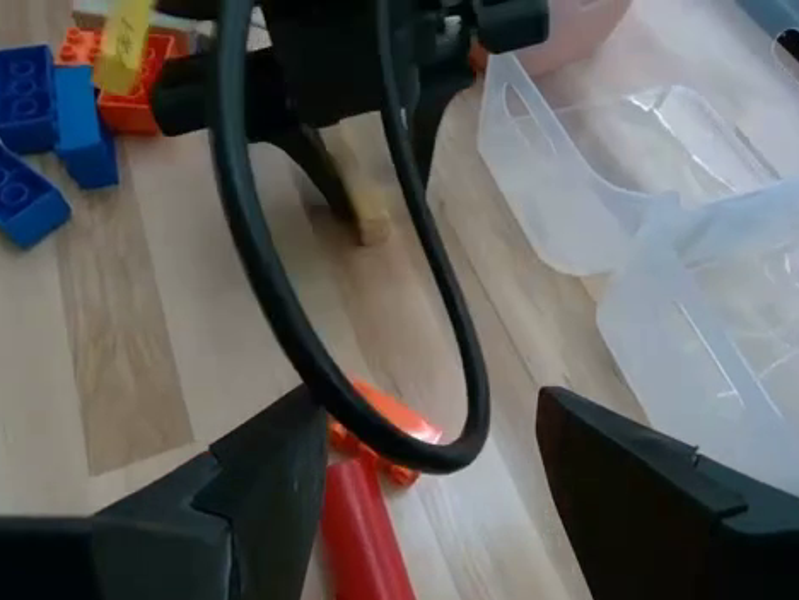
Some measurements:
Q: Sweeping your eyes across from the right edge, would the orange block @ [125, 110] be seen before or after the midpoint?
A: After
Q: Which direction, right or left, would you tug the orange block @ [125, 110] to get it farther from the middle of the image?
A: Left
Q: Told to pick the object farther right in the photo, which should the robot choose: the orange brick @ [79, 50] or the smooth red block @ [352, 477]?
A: The smooth red block
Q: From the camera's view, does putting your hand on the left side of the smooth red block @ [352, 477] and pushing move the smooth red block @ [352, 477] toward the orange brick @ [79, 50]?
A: No
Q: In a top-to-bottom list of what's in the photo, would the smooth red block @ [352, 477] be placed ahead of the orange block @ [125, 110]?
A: No
